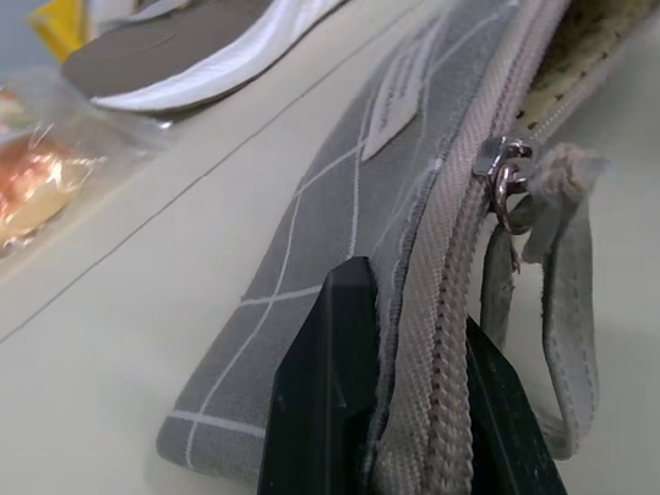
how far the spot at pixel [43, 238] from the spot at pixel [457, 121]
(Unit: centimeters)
about 27.8 cm
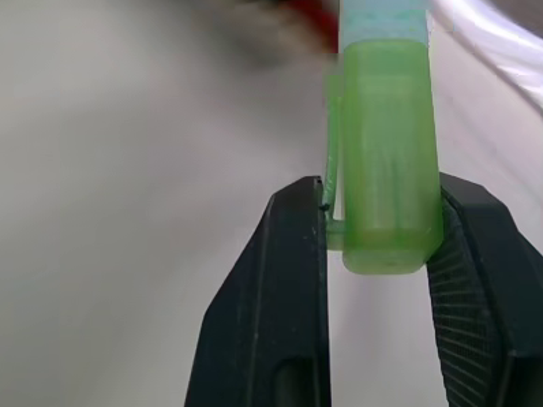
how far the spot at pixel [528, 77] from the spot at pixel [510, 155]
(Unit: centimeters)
about 5.6 cm
